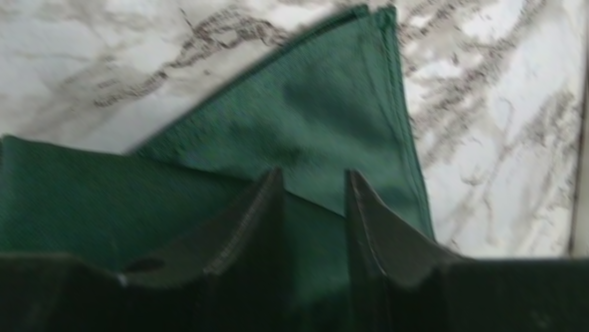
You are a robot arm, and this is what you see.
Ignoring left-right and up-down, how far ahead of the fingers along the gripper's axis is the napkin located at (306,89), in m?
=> Around 0.038 m to go.
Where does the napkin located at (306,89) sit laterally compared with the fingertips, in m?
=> Something like 0.003 m to the left.
